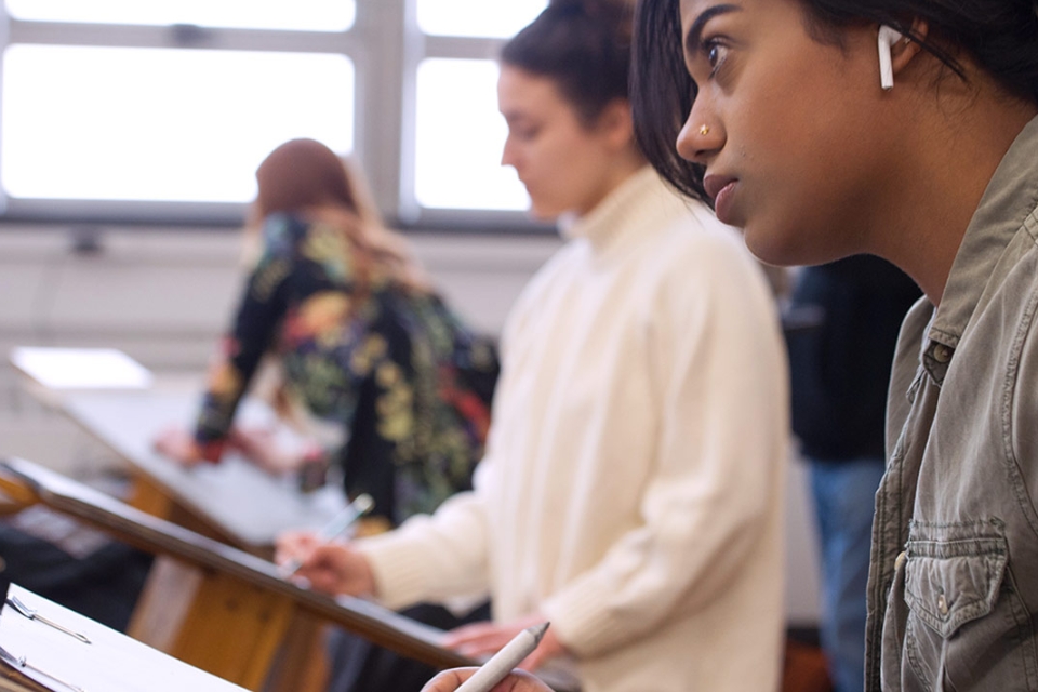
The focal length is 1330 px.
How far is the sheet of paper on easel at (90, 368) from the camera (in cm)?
277.5
